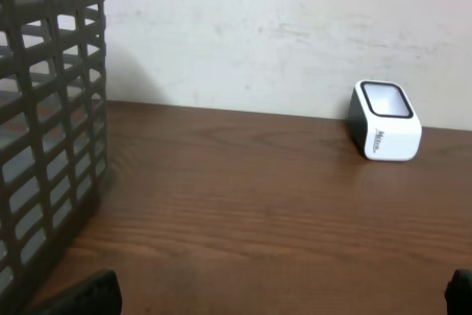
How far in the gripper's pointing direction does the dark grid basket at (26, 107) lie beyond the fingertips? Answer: 120 mm more.
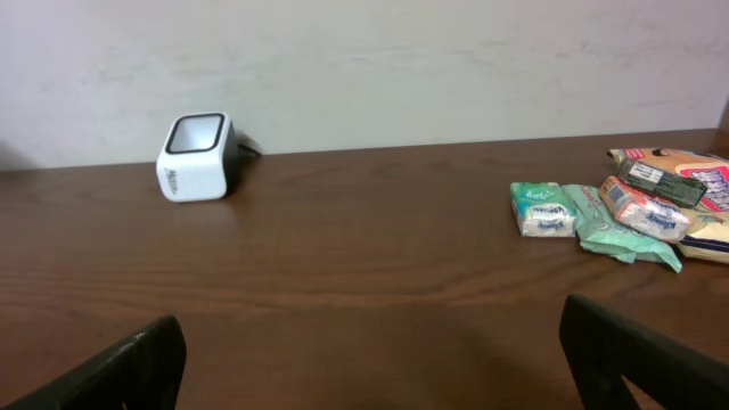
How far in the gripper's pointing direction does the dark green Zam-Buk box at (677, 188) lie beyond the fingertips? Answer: 250 mm more.
